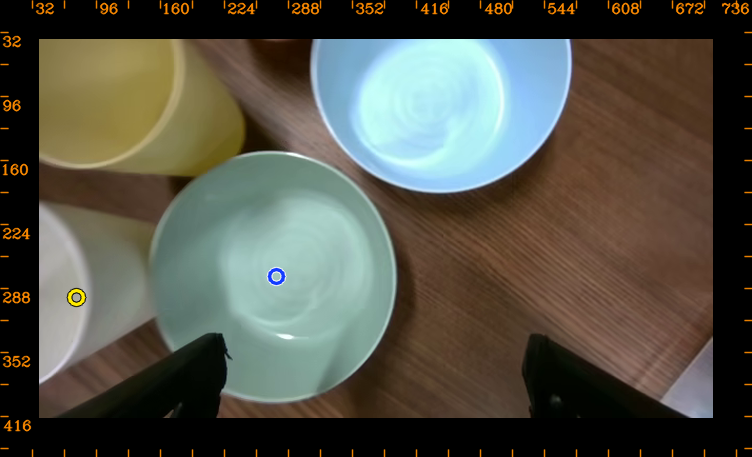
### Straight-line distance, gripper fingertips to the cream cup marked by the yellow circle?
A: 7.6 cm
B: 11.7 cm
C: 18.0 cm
B

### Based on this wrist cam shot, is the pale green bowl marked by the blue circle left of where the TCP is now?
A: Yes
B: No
A

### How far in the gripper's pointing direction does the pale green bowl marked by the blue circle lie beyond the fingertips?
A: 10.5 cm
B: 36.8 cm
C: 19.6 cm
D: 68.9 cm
A

